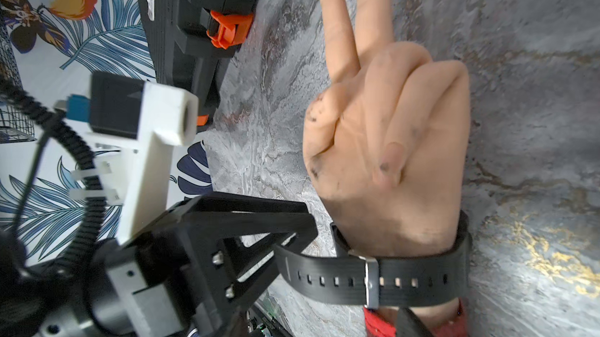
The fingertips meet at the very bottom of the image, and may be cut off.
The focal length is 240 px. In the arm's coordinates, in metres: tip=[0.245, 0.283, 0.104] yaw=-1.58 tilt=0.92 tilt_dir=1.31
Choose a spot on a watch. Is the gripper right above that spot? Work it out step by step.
Watch: at (349, 280)
Spot straight below the gripper: (356, 303)
Gap right in the picture ≈ -0.004 m
Gap up in the picture ≈ 0.008 m
Picture right, in the arm's axes = (cos(yaw), sin(yaw)) = (cos(-1.58), sin(-1.58)) = (-0.009, -1.000)
Picture up, in the arm's axes = (-sin(yaw), cos(yaw)) = (1.000, -0.009)
Move = gap right × picture right + gap up × picture up = -0.004 × (-0.009, -1.000) + 0.008 × (1.000, -0.009) = (0.008, 0.004) m
Goal = tip + move = (0.245, 0.283) + (0.008, 0.004) = (0.253, 0.287) m
Distance to move = √(0.008² + 0.004²) = 0.009 m
Lined up (within 0.02 m)? 0.009 < 0.02, so yes
